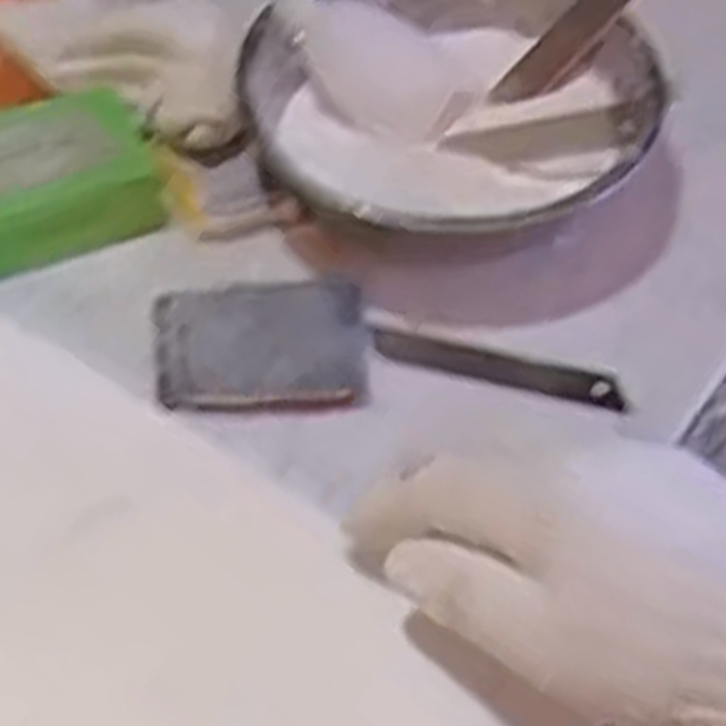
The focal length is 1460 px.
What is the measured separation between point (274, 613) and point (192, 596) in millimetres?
27

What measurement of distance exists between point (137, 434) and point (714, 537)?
8.07 inches

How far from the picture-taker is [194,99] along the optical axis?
0.586 m

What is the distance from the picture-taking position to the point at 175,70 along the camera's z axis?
1.926 ft

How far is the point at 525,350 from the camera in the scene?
0.546 metres

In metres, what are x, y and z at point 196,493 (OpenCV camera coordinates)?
(-0.055, 0.044, 0.483)

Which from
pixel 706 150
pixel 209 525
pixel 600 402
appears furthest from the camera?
pixel 706 150

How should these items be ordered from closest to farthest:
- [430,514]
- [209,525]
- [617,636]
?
[617,636]
[430,514]
[209,525]

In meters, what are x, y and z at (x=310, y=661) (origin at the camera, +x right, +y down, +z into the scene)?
(-0.016, 0.091, 0.440)

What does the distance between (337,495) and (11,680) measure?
0.131 m

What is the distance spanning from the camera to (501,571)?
405 mm

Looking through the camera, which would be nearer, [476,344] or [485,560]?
[485,560]

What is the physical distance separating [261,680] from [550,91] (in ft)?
0.964

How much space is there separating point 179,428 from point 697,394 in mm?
191

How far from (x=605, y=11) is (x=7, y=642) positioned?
34.5 centimetres

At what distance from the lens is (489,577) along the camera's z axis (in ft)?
1.334

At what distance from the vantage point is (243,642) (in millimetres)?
446

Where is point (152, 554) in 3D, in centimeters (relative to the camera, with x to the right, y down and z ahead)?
(-6.8, 6.2, 46.7)

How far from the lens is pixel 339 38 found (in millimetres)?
597

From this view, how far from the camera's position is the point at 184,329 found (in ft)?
1.783

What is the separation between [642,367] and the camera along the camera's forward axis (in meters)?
0.539

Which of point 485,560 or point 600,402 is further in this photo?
point 600,402
